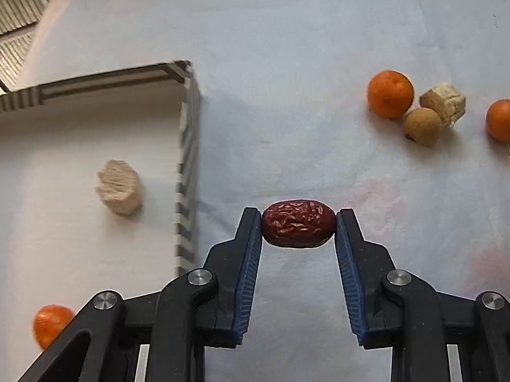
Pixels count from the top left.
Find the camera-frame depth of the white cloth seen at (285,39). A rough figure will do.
24 centimetres

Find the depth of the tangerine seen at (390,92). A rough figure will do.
19 centimetres

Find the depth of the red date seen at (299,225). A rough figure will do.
11 centimetres

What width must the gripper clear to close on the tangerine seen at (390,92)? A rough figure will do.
3 centimetres

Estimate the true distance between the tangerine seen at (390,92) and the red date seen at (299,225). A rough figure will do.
12 centimetres

